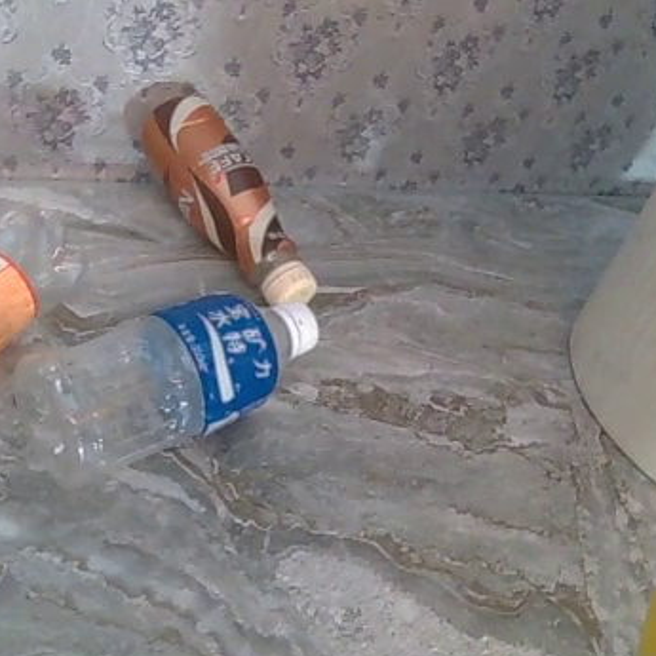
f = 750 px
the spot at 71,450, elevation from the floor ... 2.1 cm
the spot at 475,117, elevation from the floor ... 5.5 cm
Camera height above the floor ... 31.8 cm
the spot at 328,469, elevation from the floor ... 0.0 cm
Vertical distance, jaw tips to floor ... 22.9 cm
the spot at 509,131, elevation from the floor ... 4.3 cm
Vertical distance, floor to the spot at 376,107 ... 5.7 cm
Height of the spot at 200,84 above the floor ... 6.6 cm
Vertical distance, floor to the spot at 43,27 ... 9.6 cm
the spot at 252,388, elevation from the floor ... 4.1 cm
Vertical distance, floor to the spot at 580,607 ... 0.0 cm
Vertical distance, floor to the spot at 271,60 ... 8.7 cm
